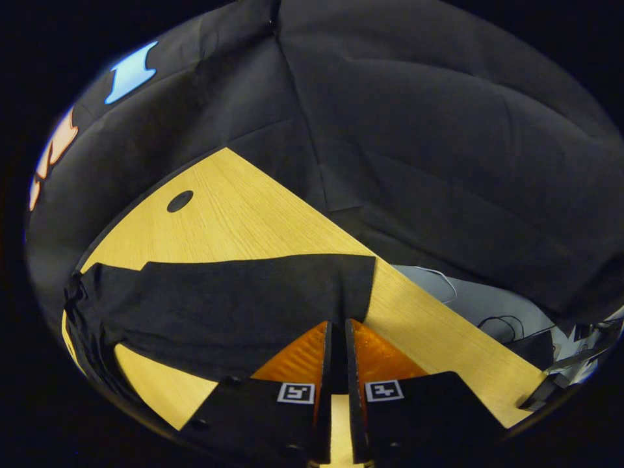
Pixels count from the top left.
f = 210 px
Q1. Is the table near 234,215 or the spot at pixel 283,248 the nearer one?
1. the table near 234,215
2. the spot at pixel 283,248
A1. 2.

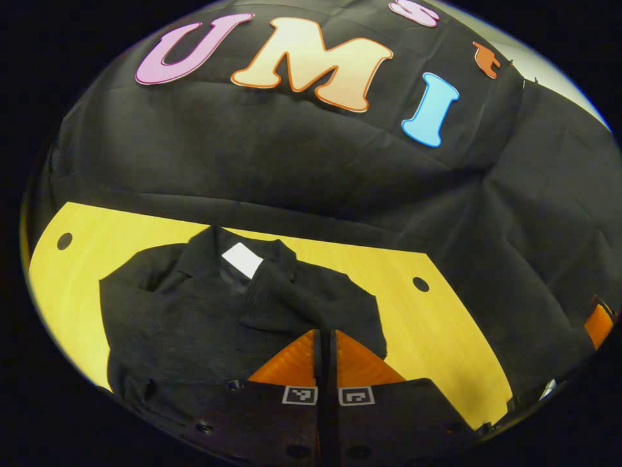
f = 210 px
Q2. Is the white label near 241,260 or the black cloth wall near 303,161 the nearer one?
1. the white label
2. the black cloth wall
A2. 1.

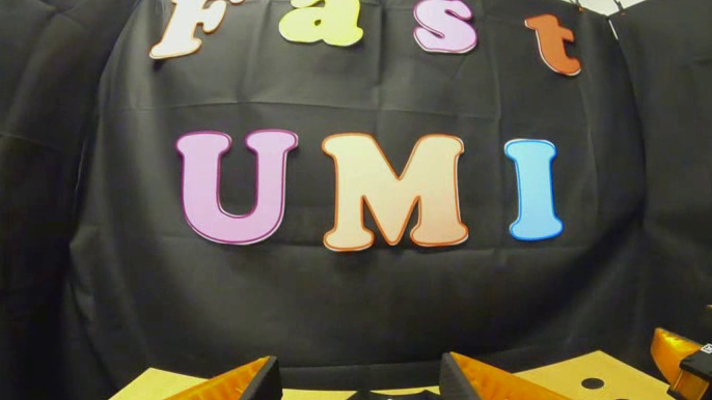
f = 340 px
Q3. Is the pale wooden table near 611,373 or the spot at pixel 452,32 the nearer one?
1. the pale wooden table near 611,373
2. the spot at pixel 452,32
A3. 1.

